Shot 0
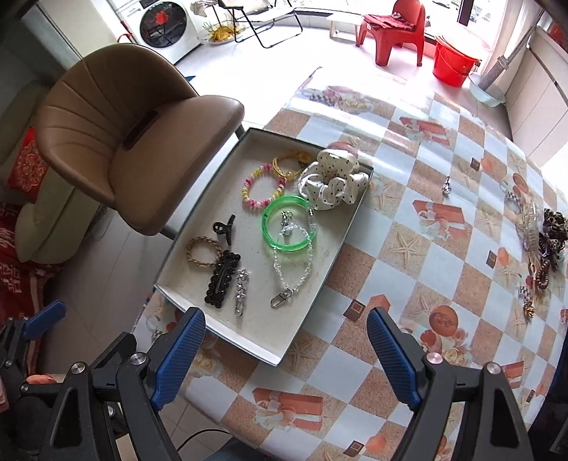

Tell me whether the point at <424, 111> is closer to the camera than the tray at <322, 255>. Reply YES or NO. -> NO
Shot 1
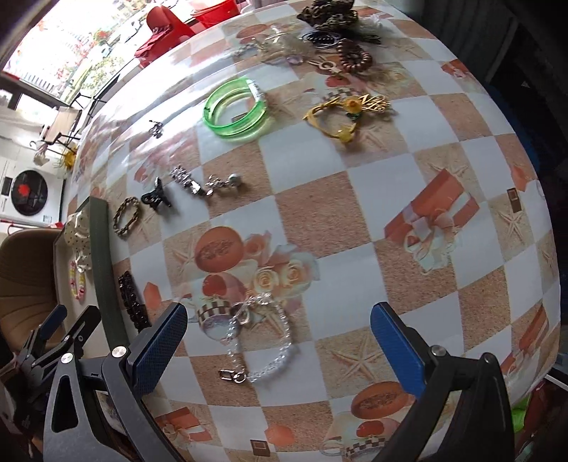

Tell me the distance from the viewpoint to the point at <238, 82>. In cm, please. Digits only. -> 20.6
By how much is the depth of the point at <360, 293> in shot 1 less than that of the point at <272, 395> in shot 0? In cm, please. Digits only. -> 9.4
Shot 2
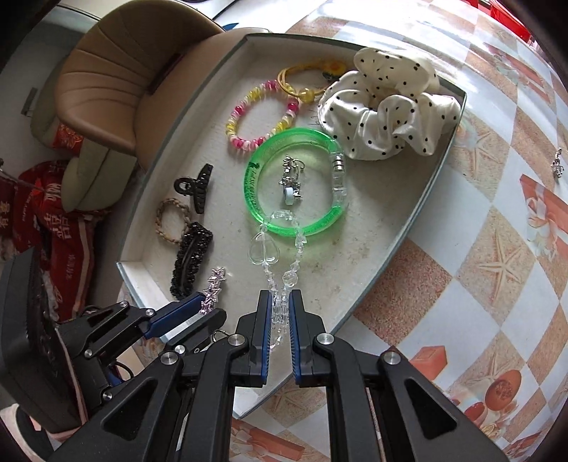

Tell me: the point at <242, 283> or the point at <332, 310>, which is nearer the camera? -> point at <332, 310>
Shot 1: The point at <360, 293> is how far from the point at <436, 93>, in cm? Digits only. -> 23.8
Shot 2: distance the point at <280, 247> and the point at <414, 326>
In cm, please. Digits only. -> 11.2
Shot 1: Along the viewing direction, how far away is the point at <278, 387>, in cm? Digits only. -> 16.8
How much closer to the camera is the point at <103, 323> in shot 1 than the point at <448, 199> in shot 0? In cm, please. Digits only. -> 11.4
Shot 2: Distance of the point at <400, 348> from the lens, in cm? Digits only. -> 12.2
